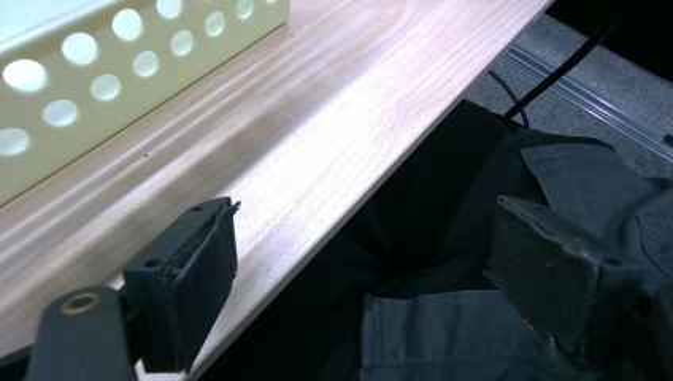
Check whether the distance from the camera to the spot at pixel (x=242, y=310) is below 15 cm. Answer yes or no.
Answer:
yes
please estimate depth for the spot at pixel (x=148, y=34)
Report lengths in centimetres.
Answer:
around 11.0 cm
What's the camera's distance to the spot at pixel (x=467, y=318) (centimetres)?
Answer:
around 19.9 cm
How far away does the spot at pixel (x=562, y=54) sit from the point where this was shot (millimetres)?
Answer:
around 1502 mm
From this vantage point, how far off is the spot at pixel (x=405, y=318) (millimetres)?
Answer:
around 210 mm
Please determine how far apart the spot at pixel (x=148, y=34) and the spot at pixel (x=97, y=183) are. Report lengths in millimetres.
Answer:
around 54 mm
